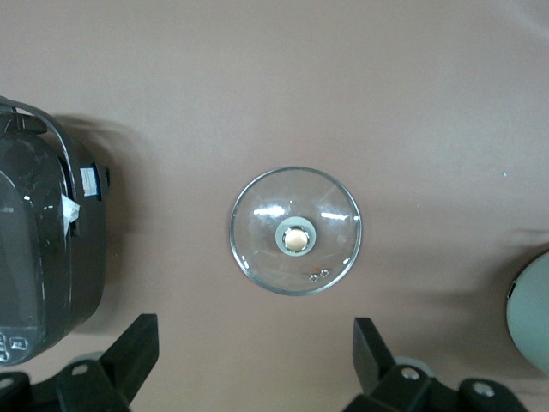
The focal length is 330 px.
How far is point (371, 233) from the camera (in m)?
0.608
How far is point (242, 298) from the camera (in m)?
0.632
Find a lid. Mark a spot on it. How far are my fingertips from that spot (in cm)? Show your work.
Where the fingertips would meet: at (256, 335), depth ≈ 16.4 cm
Lid: at (296, 223), depth ≈ 56.8 cm
Forward = object depth - fingertip depth = 56.8 - 16.4 = 40.4 cm
Right of the fingertips ≈ 4.3 cm
Down from the fingertips ≈ -3.9 cm
Distance = sqrt(forward^2 + right^2 + down^2) = sqrt(40.4^2 + 4.3^2 + (-3.9)^2) = 40.8 cm
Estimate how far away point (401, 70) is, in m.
0.571
